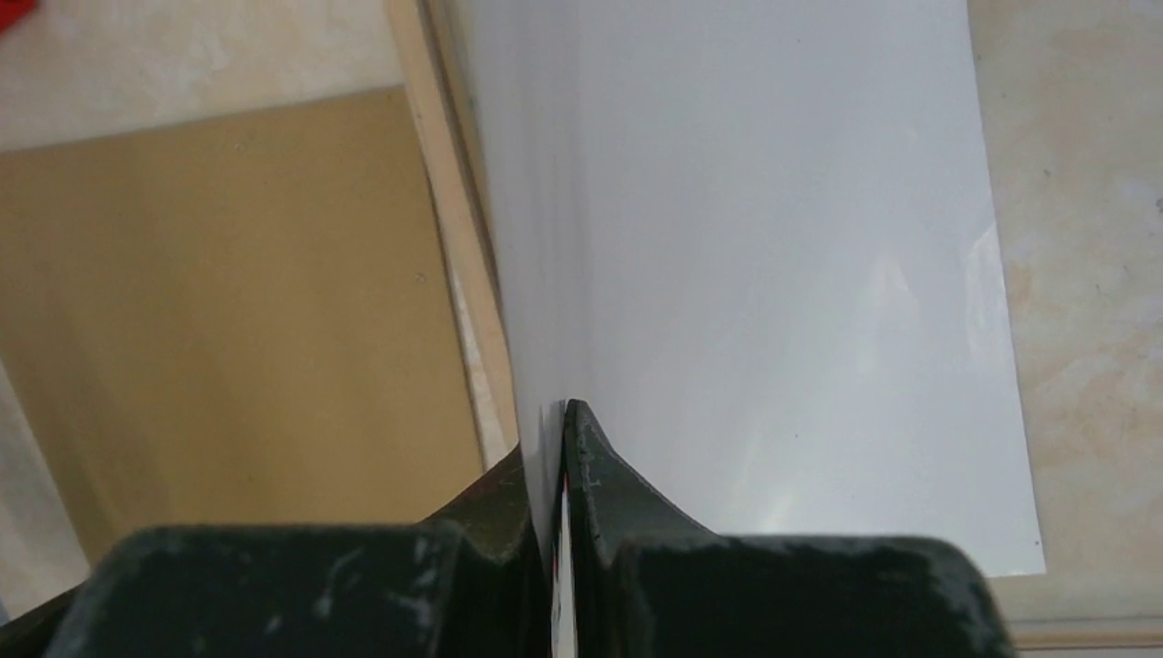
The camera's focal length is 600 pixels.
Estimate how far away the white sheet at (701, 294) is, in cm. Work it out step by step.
Actual span ≈ 22.0 cm
Edges: (507, 319), (999, 256)
Span in the image = √((999 - 507)² + (319 - 256)²) = 496 px
Distance = focal length · actual span / span in the image = 600 · 22.0 / 496 = 26.6 cm
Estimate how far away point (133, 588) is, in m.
0.031
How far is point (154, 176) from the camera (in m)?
0.310
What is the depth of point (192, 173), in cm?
30.5
